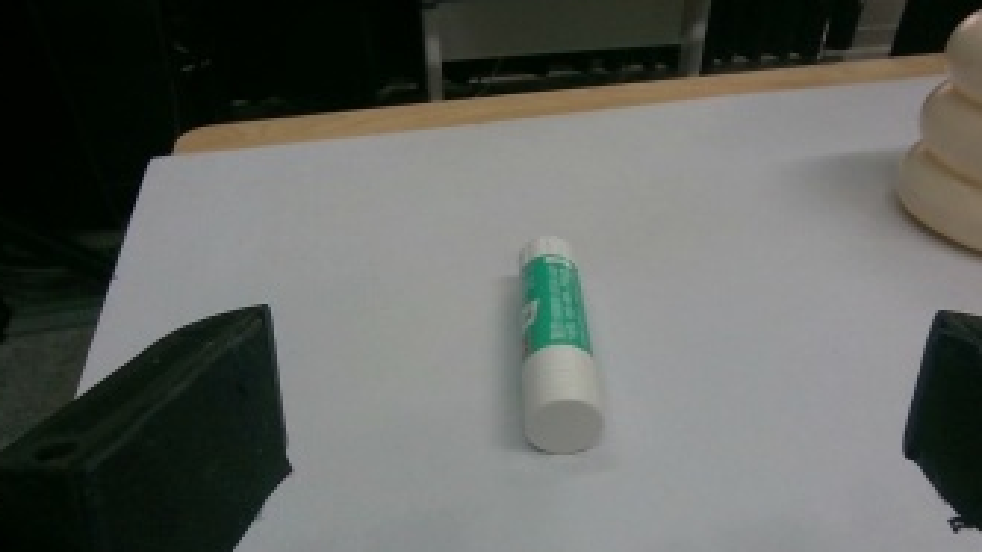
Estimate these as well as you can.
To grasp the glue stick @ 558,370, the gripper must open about 21 mm.
